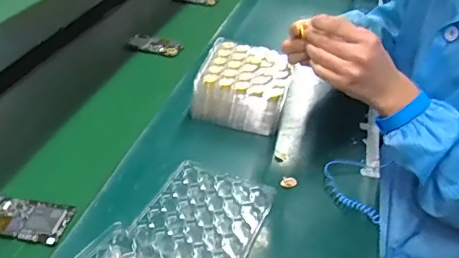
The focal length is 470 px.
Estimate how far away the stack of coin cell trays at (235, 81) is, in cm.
80.9
